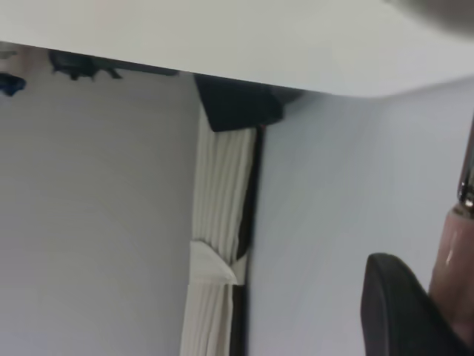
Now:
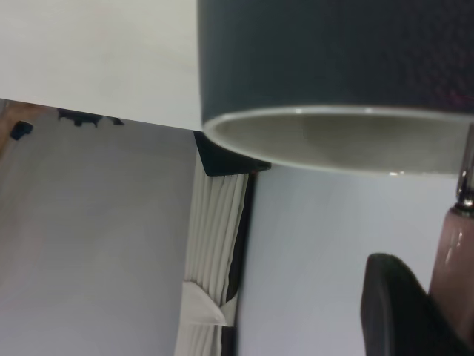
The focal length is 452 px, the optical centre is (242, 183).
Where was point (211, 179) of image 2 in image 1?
[217, 135]
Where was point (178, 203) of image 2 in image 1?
[183, 161]
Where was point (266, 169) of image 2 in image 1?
[277, 121]
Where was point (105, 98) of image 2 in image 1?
[111, 38]
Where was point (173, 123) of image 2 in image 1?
[185, 68]
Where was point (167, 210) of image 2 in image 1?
[171, 168]
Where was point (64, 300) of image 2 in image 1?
[70, 262]
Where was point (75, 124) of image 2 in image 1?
[71, 78]
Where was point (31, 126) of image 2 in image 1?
[24, 82]
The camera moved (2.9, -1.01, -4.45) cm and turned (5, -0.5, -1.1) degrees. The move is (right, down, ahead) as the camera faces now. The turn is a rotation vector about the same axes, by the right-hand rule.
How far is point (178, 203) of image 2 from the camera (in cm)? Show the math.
In image 1: (183, 161)
Lens distortion: small
Without the rotation = (183, 161) rotated by (-5, 0.5, 1.1) degrees = (187, 199)
Parallax in x = 187 - 178 = 9 px, too small to triangulate
Estimated depth ~ 127.6 cm
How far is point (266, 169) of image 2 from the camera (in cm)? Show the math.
In image 1: (277, 121)
Lens distortion: small
Without the rotation = (277, 121) rotated by (-5, 0.5, 1.1) degrees = (281, 161)
Parallax in x = 281 - 266 = 15 px
Pixels from centre = 281 - 242 = 39 px
Depth = (focal length * move right - pixels from centre * move ahead) / parallax = (452 * 2.9 - 39 * (-4.45)) / 15 = (1310.8 - (-173.55)) / 15 = 1484.35 / 15 = 99.0 cm
